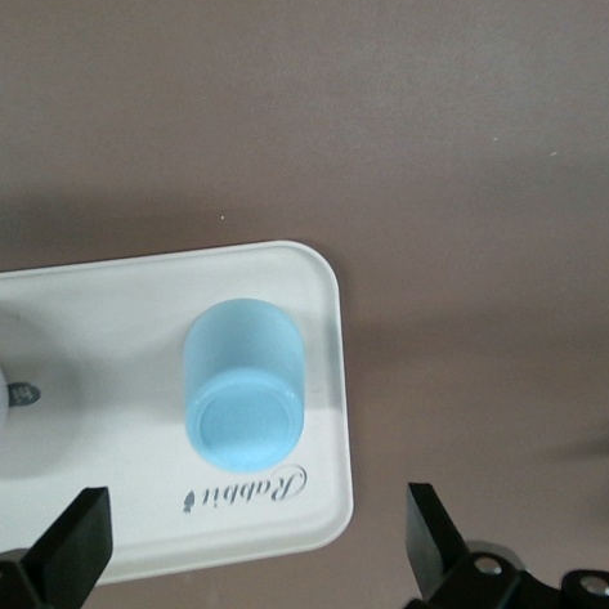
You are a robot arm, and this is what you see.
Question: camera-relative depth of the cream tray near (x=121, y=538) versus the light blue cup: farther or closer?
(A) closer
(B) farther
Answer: (B) farther

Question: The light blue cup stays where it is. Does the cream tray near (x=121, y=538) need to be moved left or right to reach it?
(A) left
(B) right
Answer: (B) right

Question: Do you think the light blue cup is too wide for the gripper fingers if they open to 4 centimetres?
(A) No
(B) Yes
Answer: (B) Yes

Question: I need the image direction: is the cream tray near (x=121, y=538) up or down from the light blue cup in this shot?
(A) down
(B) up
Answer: (A) down

